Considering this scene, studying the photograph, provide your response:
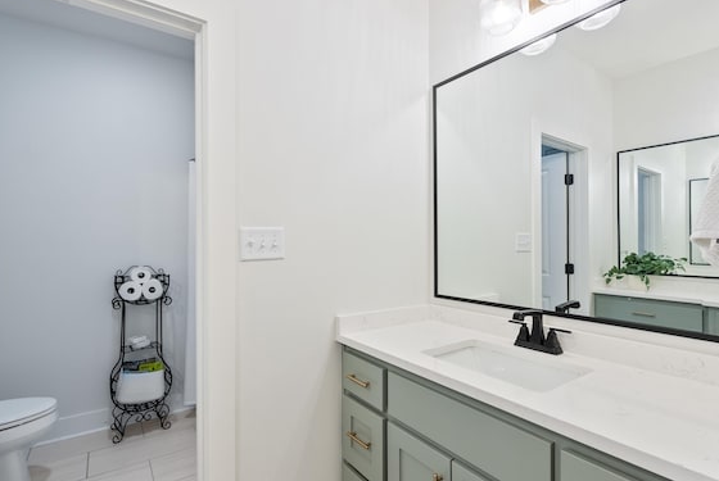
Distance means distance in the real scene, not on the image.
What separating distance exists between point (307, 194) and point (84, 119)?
6.18ft

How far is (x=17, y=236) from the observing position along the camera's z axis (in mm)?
2225

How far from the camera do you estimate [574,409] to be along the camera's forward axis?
870 millimetres

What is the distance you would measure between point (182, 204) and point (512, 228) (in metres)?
2.24

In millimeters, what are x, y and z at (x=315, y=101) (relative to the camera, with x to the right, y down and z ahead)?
(-176, -549, 1516)

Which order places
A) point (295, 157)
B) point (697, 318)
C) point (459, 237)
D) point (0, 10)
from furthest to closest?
1. point (0, 10)
2. point (459, 237)
3. point (295, 157)
4. point (697, 318)

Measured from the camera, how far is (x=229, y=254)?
1308 mm

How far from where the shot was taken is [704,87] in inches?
42.0

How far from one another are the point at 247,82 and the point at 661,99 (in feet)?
4.38

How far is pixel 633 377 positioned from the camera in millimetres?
1082

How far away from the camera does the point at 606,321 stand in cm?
124

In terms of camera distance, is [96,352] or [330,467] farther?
[96,352]

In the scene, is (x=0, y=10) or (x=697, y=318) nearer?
(x=697, y=318)

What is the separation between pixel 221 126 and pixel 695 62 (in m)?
1.44

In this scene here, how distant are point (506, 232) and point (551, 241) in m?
0.20

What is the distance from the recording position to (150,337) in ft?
8.62

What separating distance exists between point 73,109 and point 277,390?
225 centimetres

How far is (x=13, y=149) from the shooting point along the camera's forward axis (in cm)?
222

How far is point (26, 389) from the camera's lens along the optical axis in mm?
2256

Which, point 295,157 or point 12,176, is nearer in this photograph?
point 295,157

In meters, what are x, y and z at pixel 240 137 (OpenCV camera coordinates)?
(-0.42, -0.36, 1.34)

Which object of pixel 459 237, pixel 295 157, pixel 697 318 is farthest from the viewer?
pixel 459 237

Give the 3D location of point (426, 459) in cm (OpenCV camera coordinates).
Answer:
(20, 67, 116)
